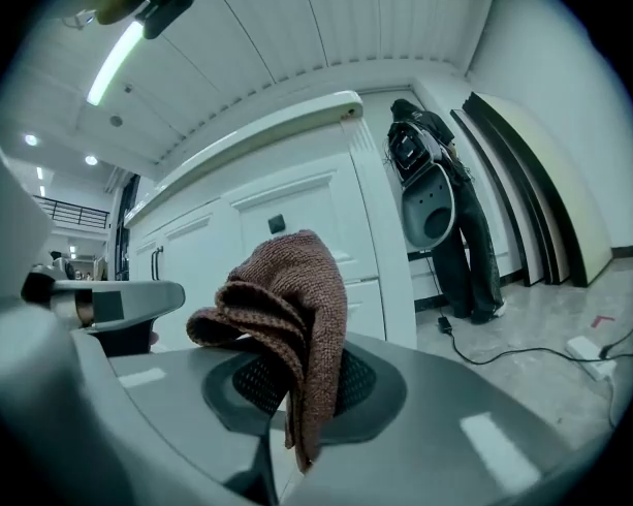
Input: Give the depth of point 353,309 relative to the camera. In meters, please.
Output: I'd estimate 0.242 meters.
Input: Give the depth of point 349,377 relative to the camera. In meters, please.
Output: I'd estimate 0.069 meters.
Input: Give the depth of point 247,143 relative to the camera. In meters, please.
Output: I'd estimate 0.290 meters.
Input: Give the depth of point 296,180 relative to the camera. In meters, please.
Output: I'd estimate 0.271 meters.
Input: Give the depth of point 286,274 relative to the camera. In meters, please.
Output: I'd estimate 0.079 meters.
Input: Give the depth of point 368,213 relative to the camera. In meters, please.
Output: I'd estimate 0.247 meters.
